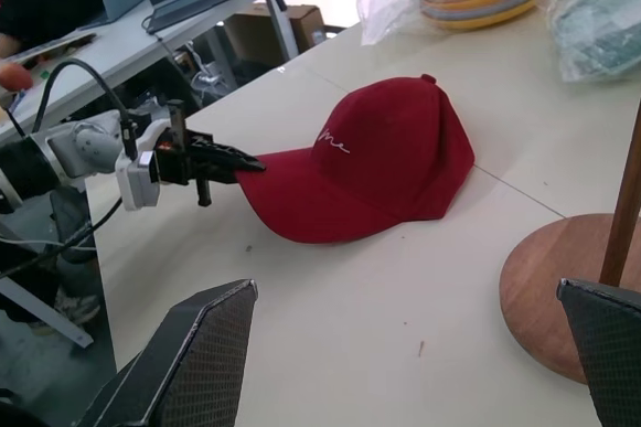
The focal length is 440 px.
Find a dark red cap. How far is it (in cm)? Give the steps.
Location: (390, 160)
Edge pixels: (263, 221), (459, 123)
Size in pixels = sqrt((459 - 263)^2 + (221 - 123)^2) = 219 px
Physical size: about 21.0 cm
Depth = focal length * physical size / size in pixels = 440 * 21.0 / 219 = 42.2 cm
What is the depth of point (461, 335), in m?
0.305
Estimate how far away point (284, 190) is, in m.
0.420
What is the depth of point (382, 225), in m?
0.404
